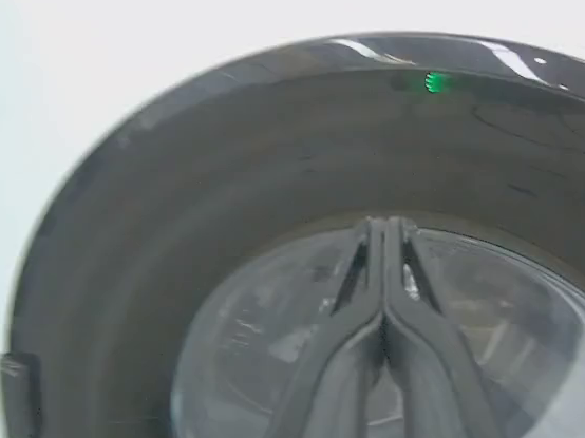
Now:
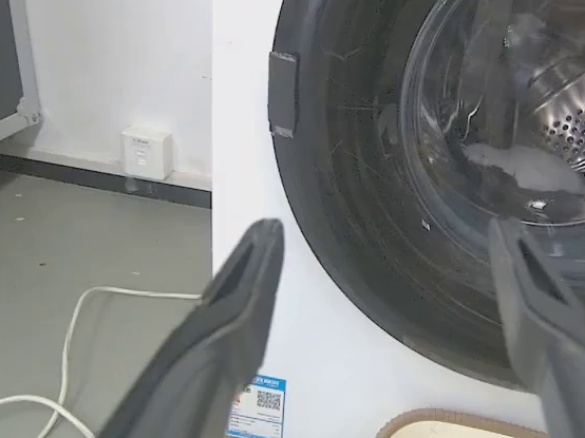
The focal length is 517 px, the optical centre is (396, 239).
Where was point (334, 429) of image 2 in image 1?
out of view
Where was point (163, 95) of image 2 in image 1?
out of view
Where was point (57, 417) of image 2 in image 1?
out of view
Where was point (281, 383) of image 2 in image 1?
out of view
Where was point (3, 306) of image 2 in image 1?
out of view
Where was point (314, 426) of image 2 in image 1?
out of view
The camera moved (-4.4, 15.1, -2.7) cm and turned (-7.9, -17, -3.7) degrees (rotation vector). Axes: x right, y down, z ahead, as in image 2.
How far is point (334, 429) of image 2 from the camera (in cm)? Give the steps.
Same point in image 1: out of view, so can't triangulate
Estimated depth ~ 59.1 cm
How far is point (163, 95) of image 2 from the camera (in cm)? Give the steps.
Same point in image 1: out of view, so can't triangulate
Estimated depth ~ 101.8 cm
